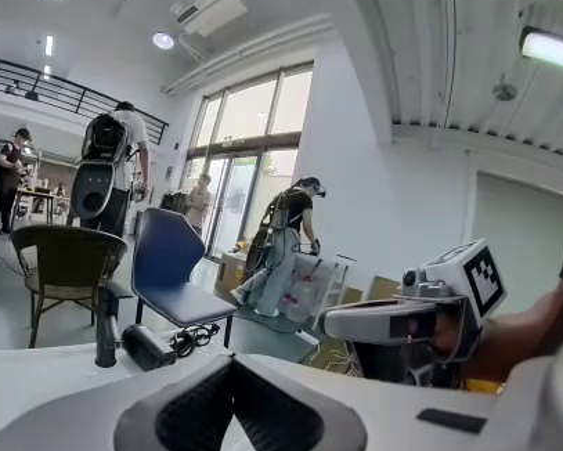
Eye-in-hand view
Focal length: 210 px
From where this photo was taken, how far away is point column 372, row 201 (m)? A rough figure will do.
2.7 m
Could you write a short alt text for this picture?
A tilted wide-angle view past a gripper's dark jaws shows people wearing backpacks in a white, high-ceilinged workspace.
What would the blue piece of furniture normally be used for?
It is a chair, so it is normally used for sitting on.
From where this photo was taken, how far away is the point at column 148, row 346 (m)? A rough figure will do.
0.3 m
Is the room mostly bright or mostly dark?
It is mostly bright, with daylight coming through tall windows and some ceiling lights on.
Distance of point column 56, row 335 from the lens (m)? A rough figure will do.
0.6 m
